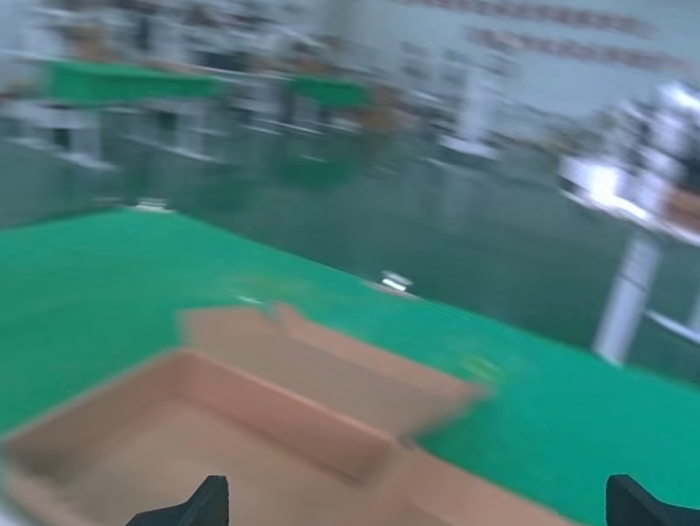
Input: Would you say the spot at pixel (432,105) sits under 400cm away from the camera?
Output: No
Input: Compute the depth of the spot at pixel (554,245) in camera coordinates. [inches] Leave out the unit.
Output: 130.5
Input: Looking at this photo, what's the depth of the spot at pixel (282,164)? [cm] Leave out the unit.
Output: 451.3
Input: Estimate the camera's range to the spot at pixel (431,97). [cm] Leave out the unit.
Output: 497.1
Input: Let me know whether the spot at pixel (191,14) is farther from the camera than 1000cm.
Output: No
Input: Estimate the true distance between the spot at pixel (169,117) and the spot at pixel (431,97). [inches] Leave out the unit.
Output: 91.2
